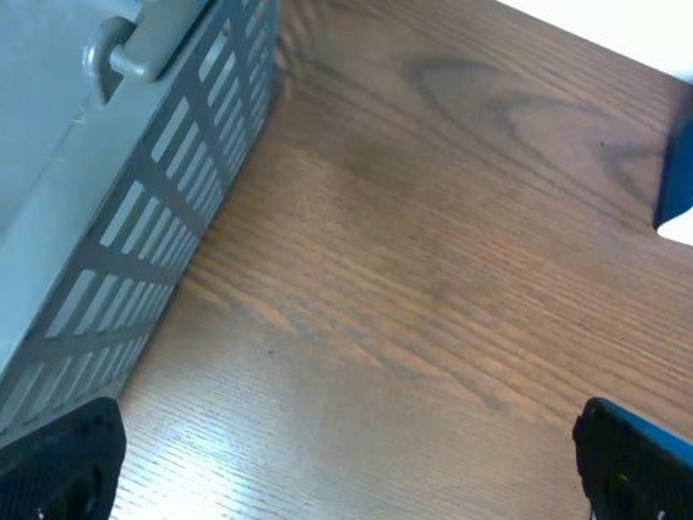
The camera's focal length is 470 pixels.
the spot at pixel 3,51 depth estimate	383 mm
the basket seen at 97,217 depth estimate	153 mm
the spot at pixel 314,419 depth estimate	370 mm
